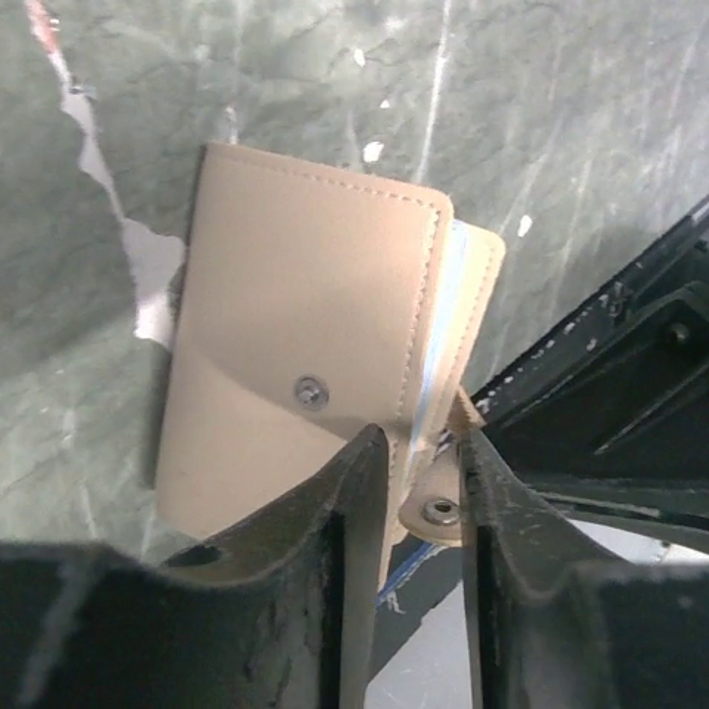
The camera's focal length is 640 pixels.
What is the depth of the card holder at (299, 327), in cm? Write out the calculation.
Real size ≈ 7.8 cm
Edges: (172, 331), (453, 393)
Size in pixels = √((453 - 172)² + (393 - 331)²) = 288 px
Distance from the camera = focal length · real size / size in pixels = 640 · 7.8 / 288 = 17.3 cm
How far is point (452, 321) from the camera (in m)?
0.158
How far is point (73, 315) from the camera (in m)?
0.153
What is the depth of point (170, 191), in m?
0.161
